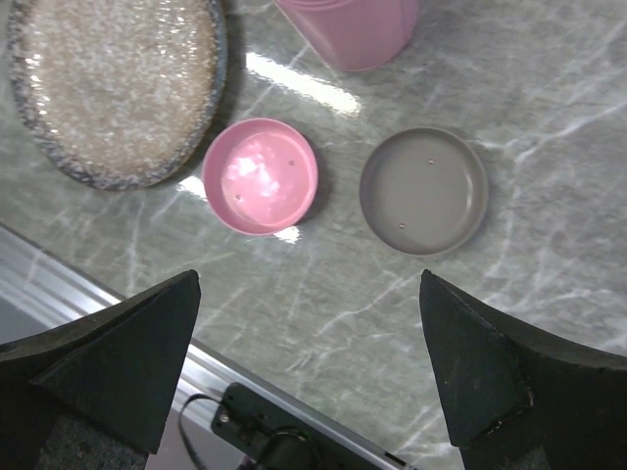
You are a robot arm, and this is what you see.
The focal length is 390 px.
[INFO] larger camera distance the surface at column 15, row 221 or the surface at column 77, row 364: The surface at column 15, row 221
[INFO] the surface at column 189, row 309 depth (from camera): 5.5 in
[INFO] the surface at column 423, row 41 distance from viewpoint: 13.5 in
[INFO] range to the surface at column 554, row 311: 13.5 in
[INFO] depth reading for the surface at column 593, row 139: 12.6 in
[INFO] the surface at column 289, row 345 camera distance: 16.3 in
